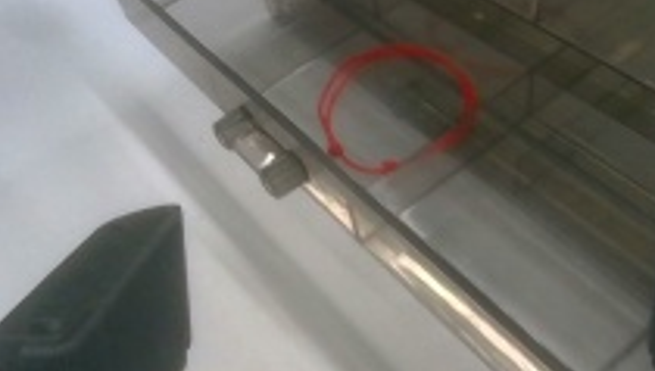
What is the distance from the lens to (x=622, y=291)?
0.669 feet

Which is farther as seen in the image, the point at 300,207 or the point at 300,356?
the point at 300,207

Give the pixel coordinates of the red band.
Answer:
[400, 110]

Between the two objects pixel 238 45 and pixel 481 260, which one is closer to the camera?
pixel 481 260

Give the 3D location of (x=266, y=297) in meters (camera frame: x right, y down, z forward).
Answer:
(-0.020, 0.037, 0.223)

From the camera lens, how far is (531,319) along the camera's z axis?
0.668 feet

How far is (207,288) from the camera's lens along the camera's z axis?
229 millimetres

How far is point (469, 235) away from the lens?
0.742 feet

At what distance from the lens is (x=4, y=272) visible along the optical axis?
0.24m

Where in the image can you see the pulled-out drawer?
[354,201]

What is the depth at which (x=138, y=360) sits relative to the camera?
0.08m

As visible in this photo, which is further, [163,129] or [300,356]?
[163,129]

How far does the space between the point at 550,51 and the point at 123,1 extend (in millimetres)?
157

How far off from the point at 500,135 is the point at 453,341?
0.237ft

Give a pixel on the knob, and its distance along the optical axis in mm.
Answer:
(260,154), 191 mm

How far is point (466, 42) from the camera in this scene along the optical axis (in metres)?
0.21

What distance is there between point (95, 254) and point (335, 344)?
13.5 centimetres

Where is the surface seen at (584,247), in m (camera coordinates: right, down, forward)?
(0.083, 0.020, 0.216)

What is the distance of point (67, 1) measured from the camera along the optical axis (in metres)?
0.36

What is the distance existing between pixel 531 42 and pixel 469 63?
3.3cm
